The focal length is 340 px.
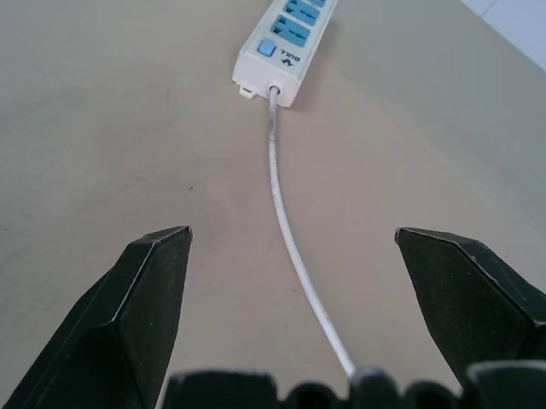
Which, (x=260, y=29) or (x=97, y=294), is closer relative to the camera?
(x=97, y=294)

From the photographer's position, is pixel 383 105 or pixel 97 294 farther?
pixel 383 105

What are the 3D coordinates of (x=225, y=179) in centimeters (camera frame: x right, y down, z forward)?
(-3.3, -1.9, 25.7)

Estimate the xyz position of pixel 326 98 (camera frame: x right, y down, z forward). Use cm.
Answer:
(5.8, -10.6, 33.6)

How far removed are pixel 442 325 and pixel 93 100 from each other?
26.2cm

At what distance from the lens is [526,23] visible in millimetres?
516

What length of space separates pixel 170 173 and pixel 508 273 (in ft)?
0.707

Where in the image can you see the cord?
(285, 231)

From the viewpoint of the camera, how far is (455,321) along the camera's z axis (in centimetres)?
7.5

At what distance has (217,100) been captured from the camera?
29.0 centimetres

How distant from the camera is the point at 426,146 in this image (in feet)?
1.211

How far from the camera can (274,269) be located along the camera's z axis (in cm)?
23.7

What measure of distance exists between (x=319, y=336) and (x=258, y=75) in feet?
0.686

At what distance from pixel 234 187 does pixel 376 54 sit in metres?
0.275

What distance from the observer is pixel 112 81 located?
26.1 cm

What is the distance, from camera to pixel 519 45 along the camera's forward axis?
53.4cm

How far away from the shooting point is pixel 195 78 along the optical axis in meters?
0.293

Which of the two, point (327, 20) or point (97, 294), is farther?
point (327, 20)
